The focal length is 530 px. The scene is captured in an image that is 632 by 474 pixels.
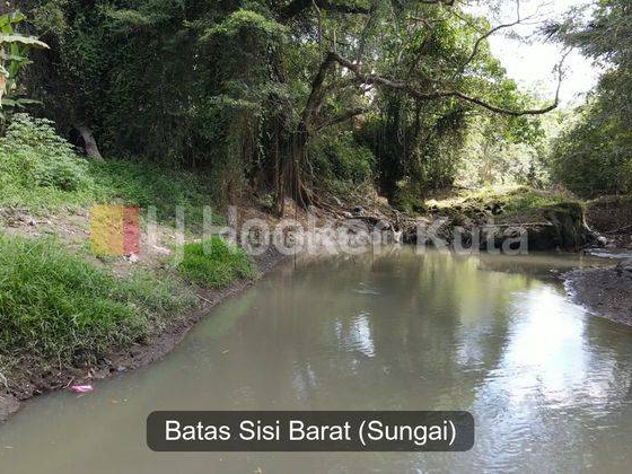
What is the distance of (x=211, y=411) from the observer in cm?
448

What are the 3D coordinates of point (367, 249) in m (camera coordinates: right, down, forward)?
(1.53, 0.39, 15.78)

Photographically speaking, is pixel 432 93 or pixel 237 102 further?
pixel 432 93

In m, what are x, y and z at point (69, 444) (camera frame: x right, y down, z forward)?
(-1.83, 1.53, 3.90)

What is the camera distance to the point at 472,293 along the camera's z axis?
31.7 feet

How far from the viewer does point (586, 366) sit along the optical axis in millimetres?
5833

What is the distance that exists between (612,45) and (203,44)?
25.4 ft

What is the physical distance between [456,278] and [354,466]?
8.24 metres

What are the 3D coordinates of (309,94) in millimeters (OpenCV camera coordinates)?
(-171, -3911, 14507)

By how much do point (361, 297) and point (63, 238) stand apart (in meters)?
4.72

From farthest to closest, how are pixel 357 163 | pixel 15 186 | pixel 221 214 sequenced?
pixel 357 163
pixel 221 214
pixel 15 186

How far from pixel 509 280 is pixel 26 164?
9.51 meters

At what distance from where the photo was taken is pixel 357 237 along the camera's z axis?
1681cm

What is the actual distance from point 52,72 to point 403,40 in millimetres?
8747

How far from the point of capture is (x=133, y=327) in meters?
5.56

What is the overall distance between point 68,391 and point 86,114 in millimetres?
9988

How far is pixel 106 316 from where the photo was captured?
5228 mm

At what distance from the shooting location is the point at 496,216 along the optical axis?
18.3 metres

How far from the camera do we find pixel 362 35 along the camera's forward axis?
39.4 ft

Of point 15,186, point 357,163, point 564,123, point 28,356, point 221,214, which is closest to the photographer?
point 28,356

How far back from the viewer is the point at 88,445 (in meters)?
3.90

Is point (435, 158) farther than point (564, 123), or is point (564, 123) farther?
point (564, 123)

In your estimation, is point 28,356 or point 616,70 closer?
point 28,356
